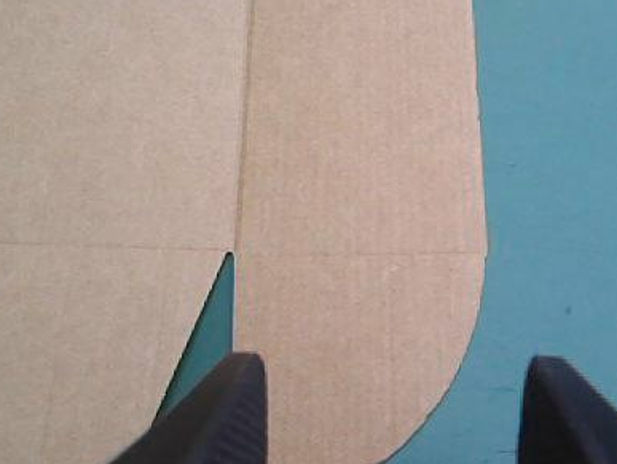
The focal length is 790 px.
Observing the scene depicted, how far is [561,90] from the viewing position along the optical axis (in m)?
0.322

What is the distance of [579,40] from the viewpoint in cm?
32.9

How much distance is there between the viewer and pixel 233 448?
102 mm

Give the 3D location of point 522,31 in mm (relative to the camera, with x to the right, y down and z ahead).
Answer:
(93, -88, 334)

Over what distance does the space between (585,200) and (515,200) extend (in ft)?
0.091

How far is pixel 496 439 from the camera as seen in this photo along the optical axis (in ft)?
0.893

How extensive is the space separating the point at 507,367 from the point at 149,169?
0.152m

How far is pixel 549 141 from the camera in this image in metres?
0.314

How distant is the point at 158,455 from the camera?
0.298ft

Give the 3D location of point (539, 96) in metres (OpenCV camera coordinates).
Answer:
(0.097, -0.057, 0.322)

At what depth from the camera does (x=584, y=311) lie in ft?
0.941

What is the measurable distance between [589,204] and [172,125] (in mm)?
166

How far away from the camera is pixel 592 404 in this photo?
0.330 feet

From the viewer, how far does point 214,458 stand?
93 mm

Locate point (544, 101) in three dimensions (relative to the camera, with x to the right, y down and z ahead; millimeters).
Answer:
(99, -55, 321)
